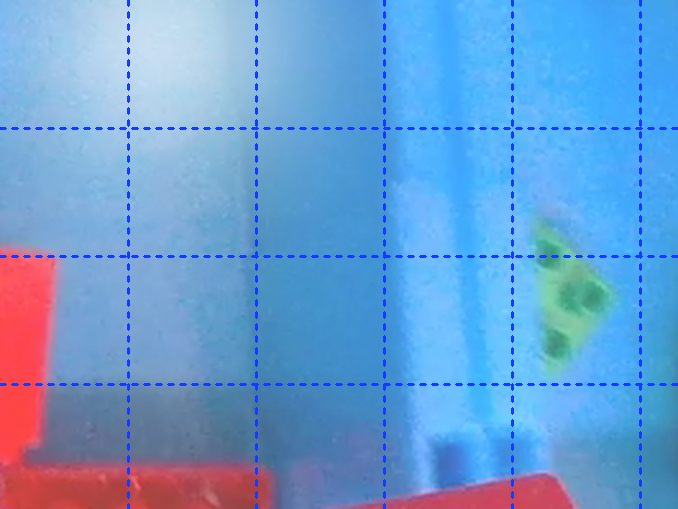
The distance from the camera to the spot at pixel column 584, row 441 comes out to 28.8 centimetres.
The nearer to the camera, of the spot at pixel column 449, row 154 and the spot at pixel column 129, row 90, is the spot at pixel column 449, row 154.
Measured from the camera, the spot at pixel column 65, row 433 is 24.7 centimetres away.
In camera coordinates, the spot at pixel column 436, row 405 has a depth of 16.3 centimetres.
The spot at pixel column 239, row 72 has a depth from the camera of 26.5 centimetres.
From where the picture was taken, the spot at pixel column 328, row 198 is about 20.2 centimetres away.
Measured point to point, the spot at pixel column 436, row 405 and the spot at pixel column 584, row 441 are 13.9 centimetres apart.
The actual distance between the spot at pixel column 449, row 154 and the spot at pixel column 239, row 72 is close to 11.2 centimetres.
